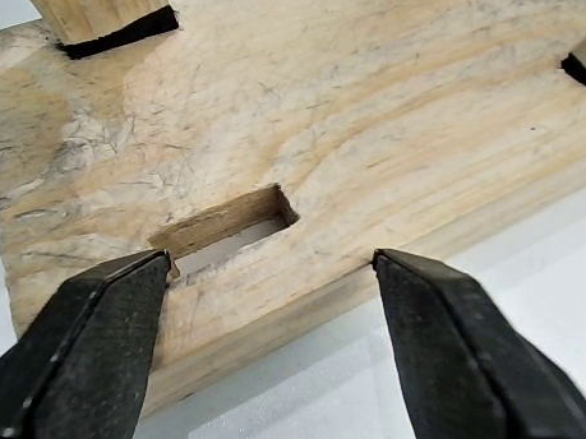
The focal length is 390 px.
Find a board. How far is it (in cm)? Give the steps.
Position in the image: (359, 91)
Edges: (1, 241), (574, 81)
Size in pixels = √((574 − 1)² + (241 − 81)²) = 595 px
Actual size ≈ 18.9 cm
Distance from the camera = focal length × actual size / size in pixels = 390 × 18.9 / 595 = 12.4 cm
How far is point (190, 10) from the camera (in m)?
0.16
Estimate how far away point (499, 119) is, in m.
0.13
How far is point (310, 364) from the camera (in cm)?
12.4
